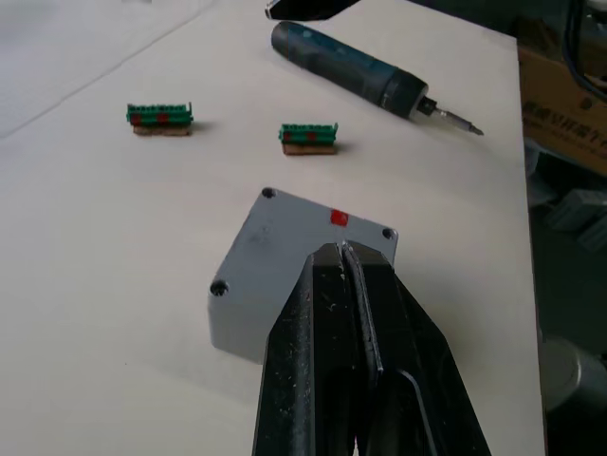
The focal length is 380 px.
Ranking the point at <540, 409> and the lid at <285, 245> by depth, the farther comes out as the point at <540, 409>.
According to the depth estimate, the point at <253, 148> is 30.5 centimeters from the camera.
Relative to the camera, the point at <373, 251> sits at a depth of 8.3 centimeters.
